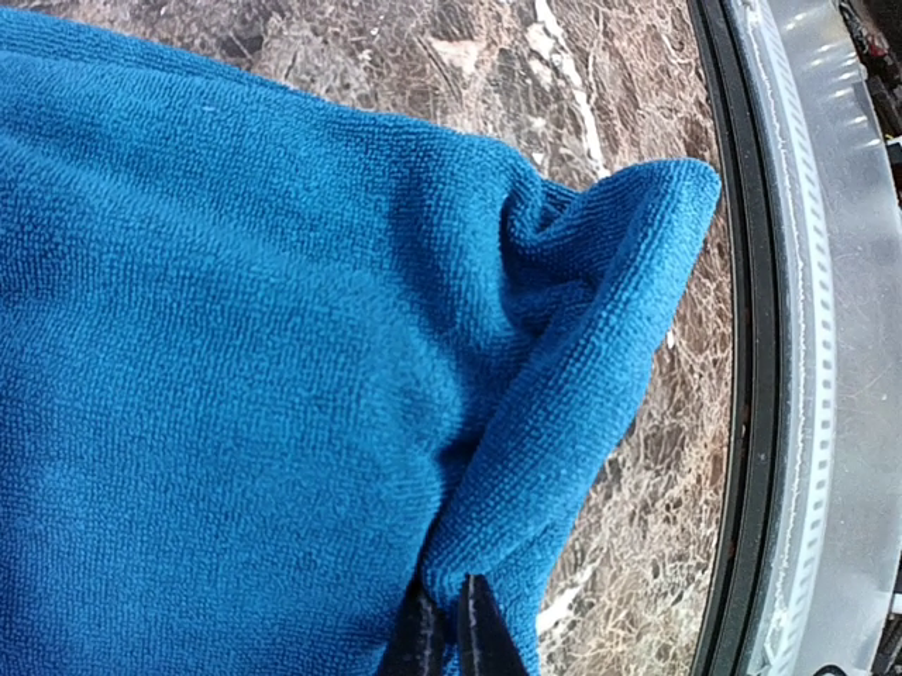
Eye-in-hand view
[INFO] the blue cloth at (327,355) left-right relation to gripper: Left
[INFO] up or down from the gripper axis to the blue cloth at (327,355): Up
